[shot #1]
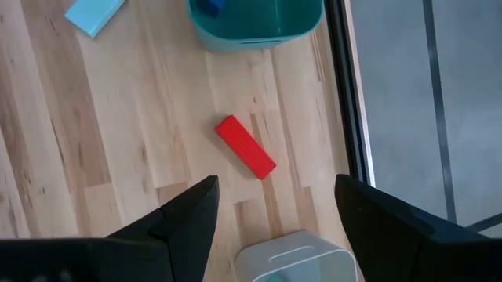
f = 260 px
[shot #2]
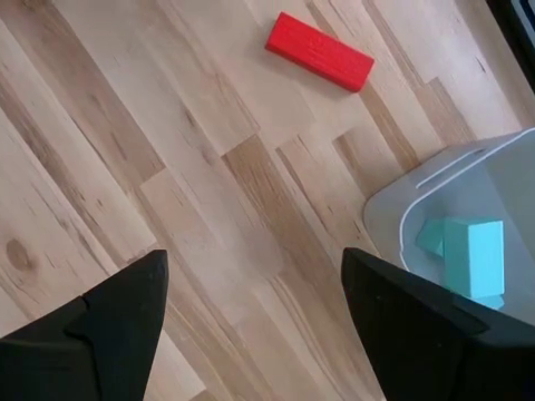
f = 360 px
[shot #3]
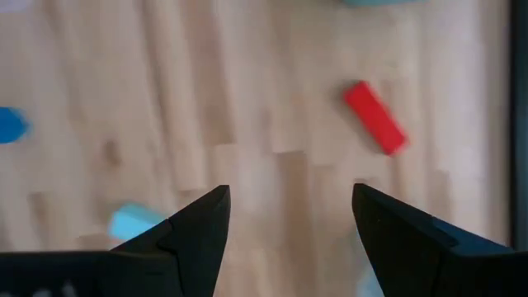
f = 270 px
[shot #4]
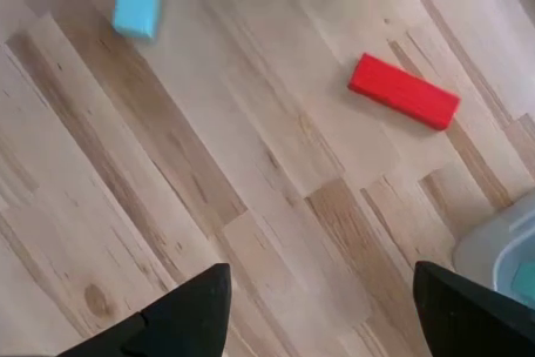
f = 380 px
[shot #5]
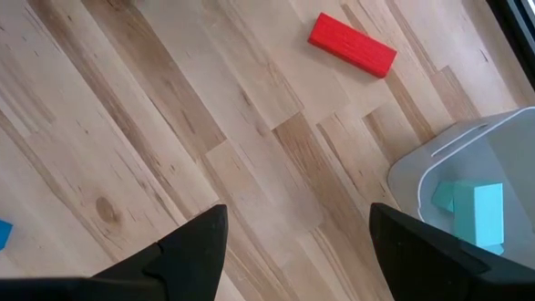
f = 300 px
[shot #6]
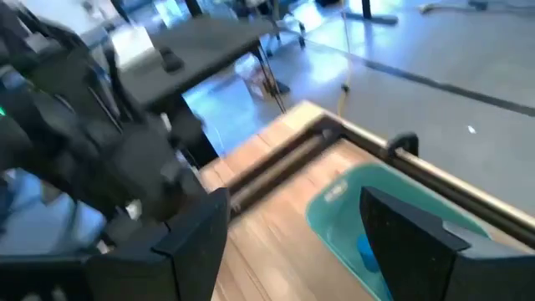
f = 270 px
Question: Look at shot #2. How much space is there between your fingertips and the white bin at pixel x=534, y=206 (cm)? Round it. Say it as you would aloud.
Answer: thirty-three centimetres

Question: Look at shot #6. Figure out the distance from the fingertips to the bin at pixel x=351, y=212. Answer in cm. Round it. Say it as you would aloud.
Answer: thirty-eight centimetres

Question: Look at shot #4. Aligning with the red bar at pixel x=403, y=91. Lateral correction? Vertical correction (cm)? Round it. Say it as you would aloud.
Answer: right eight centimetres, up four centimetres

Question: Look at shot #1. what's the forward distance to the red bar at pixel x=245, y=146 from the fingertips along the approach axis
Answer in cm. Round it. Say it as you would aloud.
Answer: twenty-one centimetres

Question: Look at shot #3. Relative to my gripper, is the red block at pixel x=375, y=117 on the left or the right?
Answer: right

